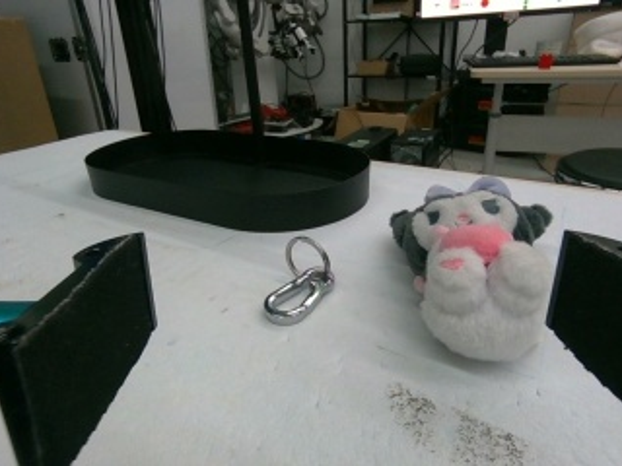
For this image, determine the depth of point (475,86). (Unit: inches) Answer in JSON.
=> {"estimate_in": 106.8}
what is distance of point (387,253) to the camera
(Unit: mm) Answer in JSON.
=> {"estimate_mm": 274}
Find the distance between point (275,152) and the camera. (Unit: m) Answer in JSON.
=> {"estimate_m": 0.454}
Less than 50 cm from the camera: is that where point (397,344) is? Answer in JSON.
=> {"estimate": true}
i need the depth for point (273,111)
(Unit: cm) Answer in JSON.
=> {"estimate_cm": 315.4}
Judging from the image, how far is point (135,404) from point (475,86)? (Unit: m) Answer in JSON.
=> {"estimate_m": 2.958}
